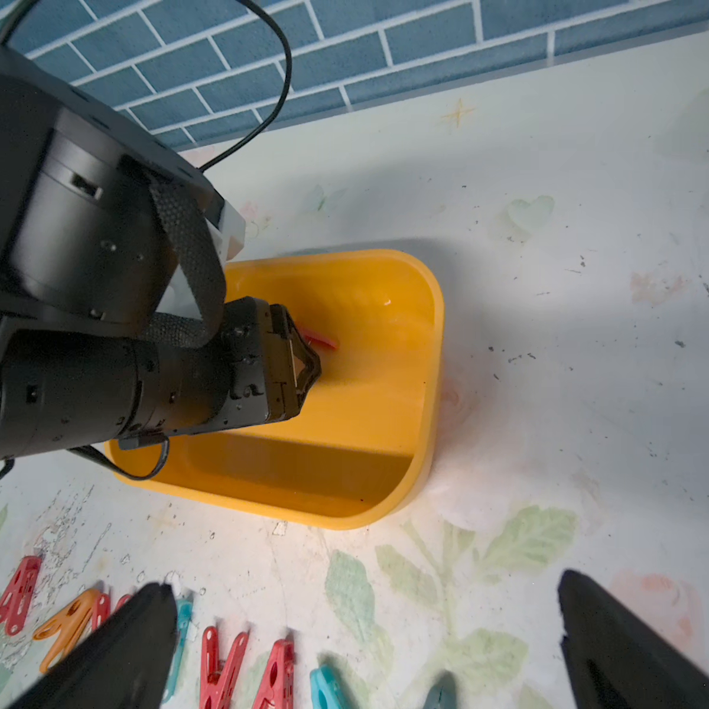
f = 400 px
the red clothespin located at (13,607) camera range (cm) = 34
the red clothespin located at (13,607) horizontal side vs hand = left
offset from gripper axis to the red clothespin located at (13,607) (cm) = left: 30, then down: 24
